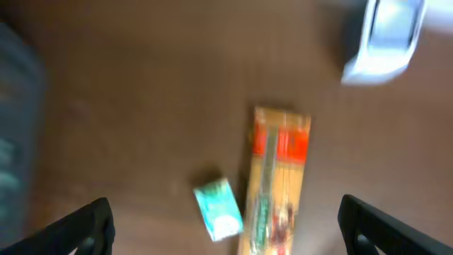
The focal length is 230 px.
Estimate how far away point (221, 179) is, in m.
0.363
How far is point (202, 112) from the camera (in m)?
0.366
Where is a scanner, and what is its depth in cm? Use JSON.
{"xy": [386, 35], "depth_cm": 33.1}
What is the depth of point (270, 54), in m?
0.383
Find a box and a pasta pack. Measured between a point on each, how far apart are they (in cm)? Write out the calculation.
Box: at (219, 207), depth ~ 32.8 cm
Pasta pack: at (277, 180), depth ~ 33.3 cm
Gap in the image plane ~ 9.2 cm
Depth gap = 33.3 - 32.8 = 0.5 cm
Distance = sqrt(gap in the image plane**2 + depth gap**2) = sqrt(9.2**2 + 0.5**2) = 9.2 cm
